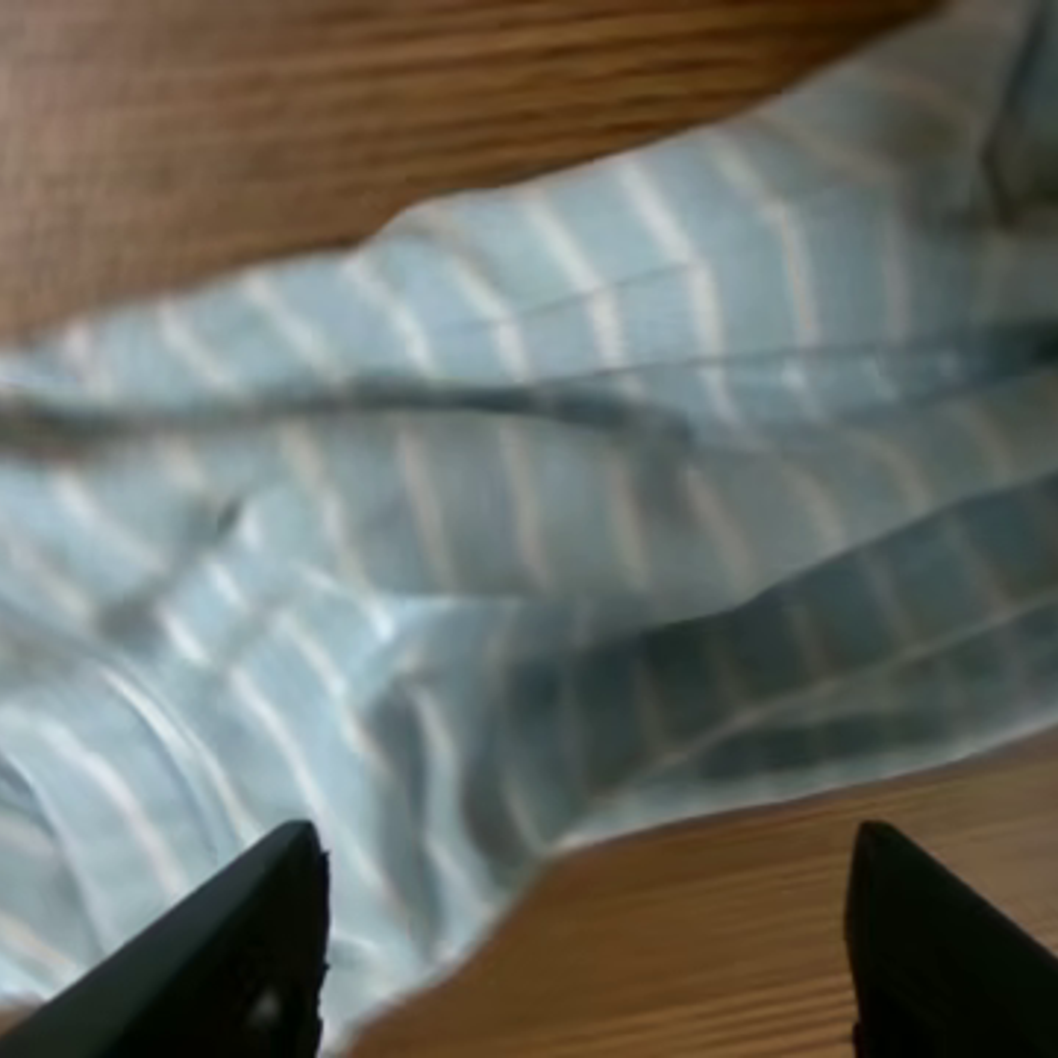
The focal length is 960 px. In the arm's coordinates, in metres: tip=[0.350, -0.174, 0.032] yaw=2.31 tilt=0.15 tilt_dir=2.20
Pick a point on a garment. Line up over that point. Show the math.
Garment: at (615, 509)
Going straight down, the gripper lands at: (548, 652)
Offset right in the image ≈ 0.008 m
Offset up in the image ≈ 0.022 m
Image right, in the arm's axes = (cos(yaw), sin(yaw)) = (cos(2.31), sin(2.31)) = (-0.674, 0.739)
Image up, in the arm's axes = (-sin(yaw), cos(yaw)) = (-0.739, -0.674)
Move = offset right × image right + offset up × image up = 0.008 × (-0.674, 0.739) + 0.022 × (-0.739, -0.674) = (-0.022, -0.009) m
New position = tip + move = (0.350, -0.174) + (-0.022, -0.009) = (0.328, -0.183) m
Length of the move = √((-0.022)² + (-0.009)²) = 0.024 m
Lined up before moving (within 0.02 m)? 0.024 ≥ 0.02, so no
